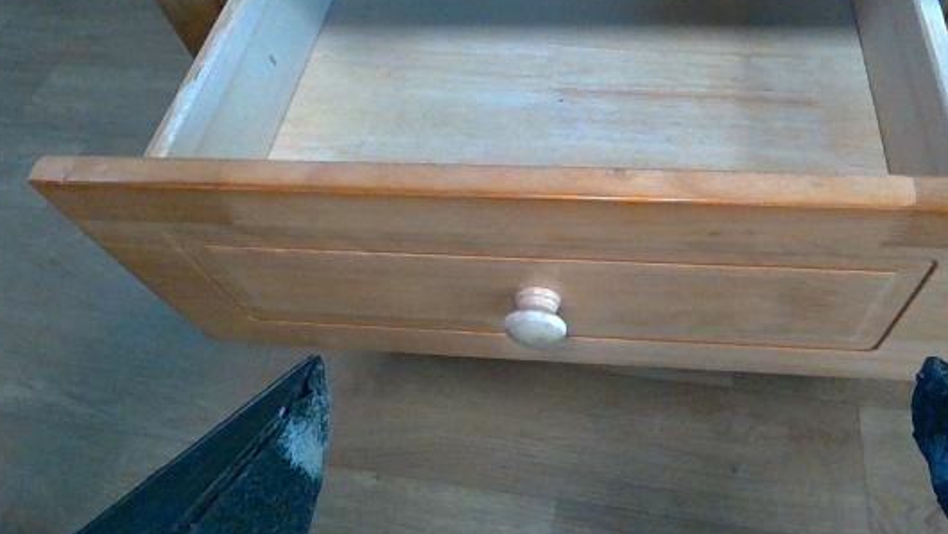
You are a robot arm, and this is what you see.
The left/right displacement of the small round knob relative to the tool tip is 1.4 centimetres to the left.
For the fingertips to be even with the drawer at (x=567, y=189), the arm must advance 13.2 centimetres.
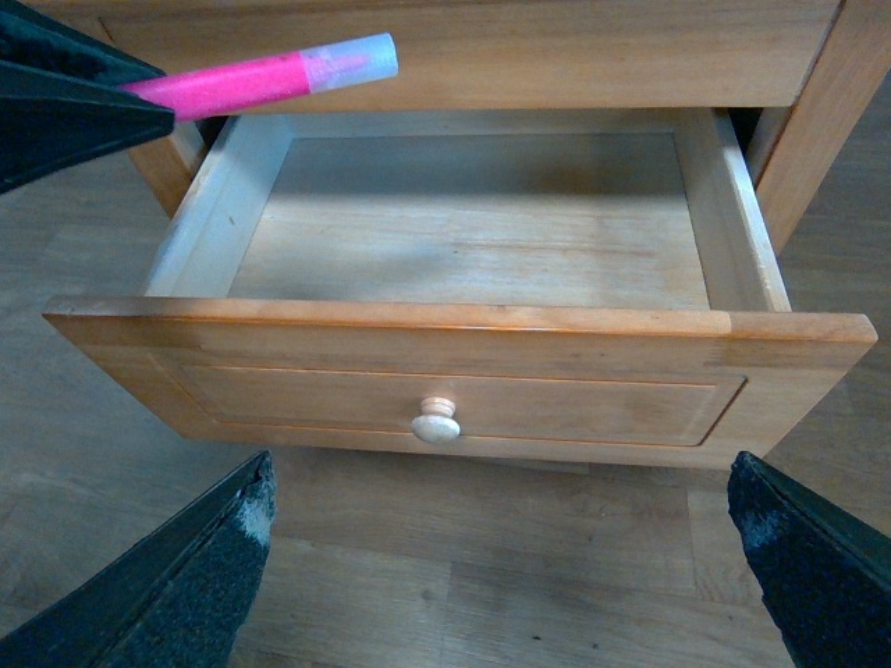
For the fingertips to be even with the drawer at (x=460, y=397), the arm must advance 15.6 centimetres.
